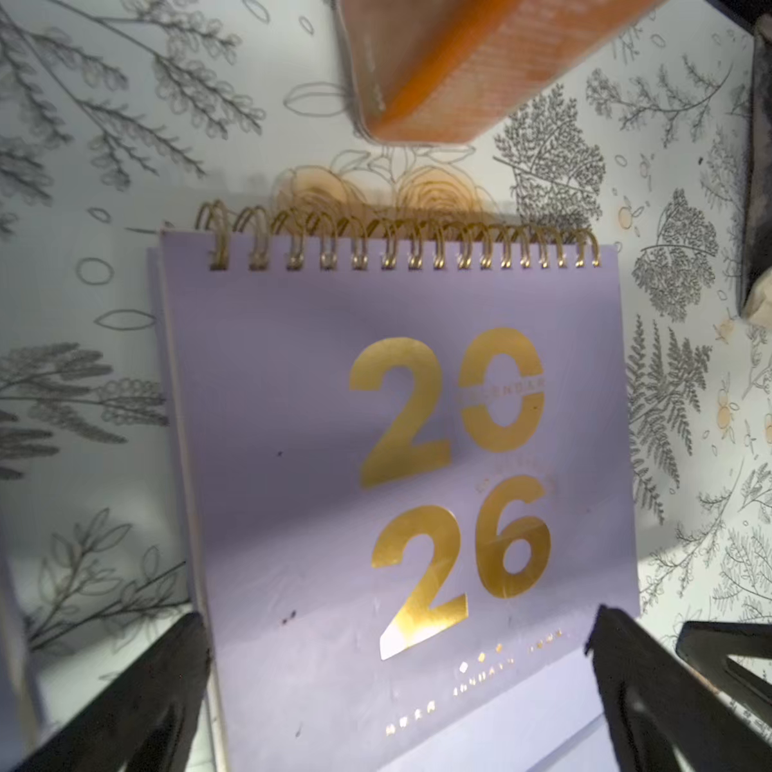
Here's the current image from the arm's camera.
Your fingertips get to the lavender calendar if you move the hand 0.0 inches right, 1.0 inches up and 1.8 inches forward.
